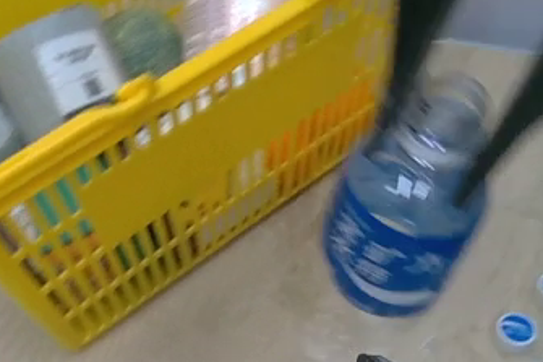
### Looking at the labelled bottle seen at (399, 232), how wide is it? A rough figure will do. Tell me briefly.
Just about 6 cm.

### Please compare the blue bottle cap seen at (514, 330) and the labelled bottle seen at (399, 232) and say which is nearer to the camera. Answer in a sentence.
That would be the labelled bottle.

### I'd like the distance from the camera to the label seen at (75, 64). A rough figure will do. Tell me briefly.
Around 51 cm.

